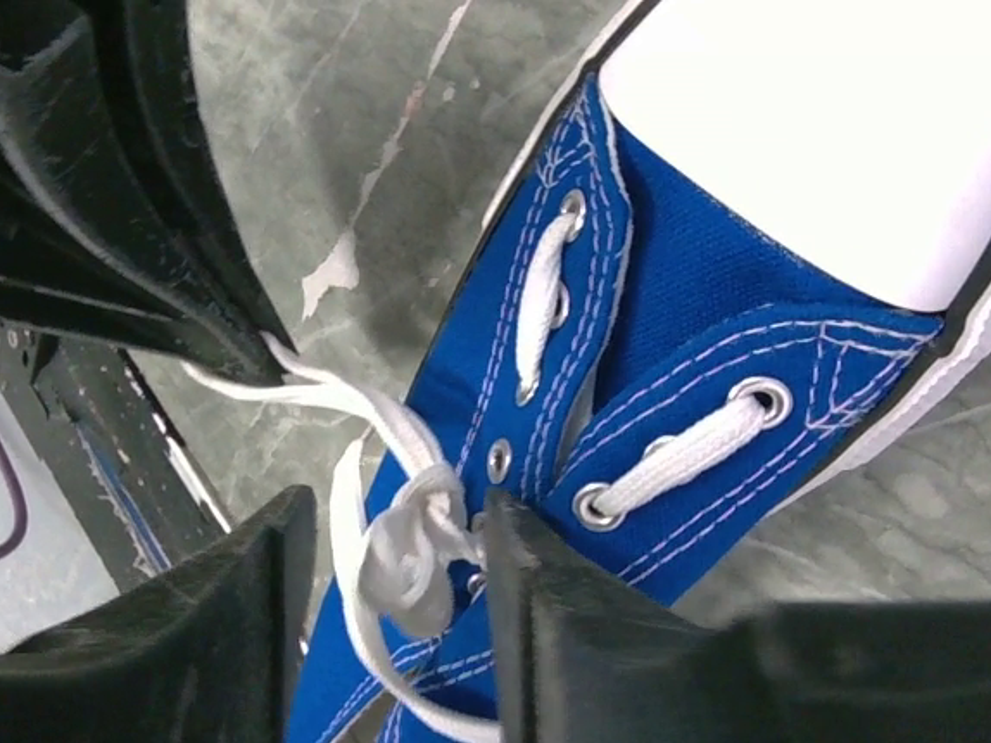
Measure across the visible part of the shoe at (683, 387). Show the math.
Physical span ~ 8.3 cm
Endpoints: (507, 180), (783, 503)
Span in the image = sqrt((783 - 507)**2 + (503 - 180)**2) = 425 px
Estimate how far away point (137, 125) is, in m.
0.148
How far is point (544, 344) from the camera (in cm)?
14.5
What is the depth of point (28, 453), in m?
0.446
